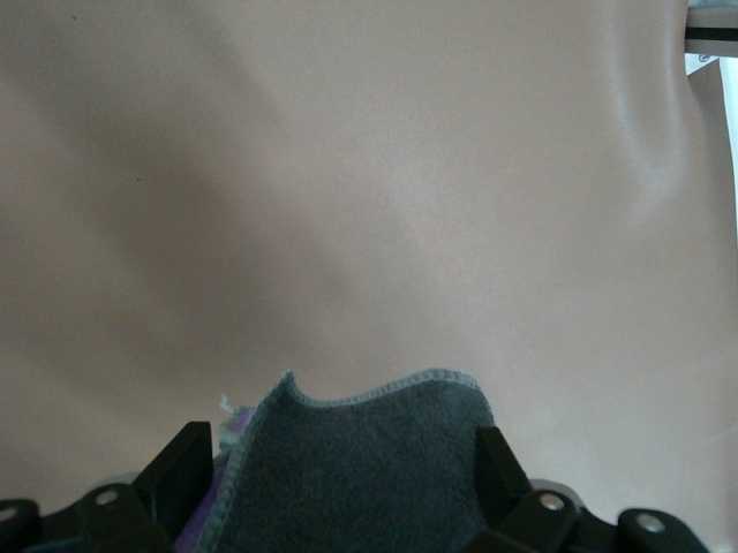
nearer to lens (point [368, 203] / the towel at [359, 462]):
the towel at [359, 462]
nearer to lens (point [592, 471] / point [266, 466]):
point [266, 466]
nearer to lens (point [605, 432] / point [144, 199]):
point [144, 199]
point [35, 90] z-depth:
0.31 meters
